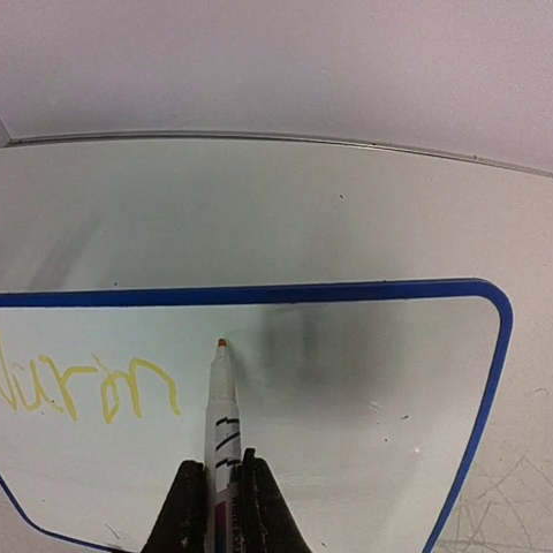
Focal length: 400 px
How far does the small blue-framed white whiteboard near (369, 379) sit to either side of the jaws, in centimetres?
5.8 cm right

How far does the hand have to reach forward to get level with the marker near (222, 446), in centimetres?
0.5 cm

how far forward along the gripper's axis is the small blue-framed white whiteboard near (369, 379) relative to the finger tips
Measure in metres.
0.054 m

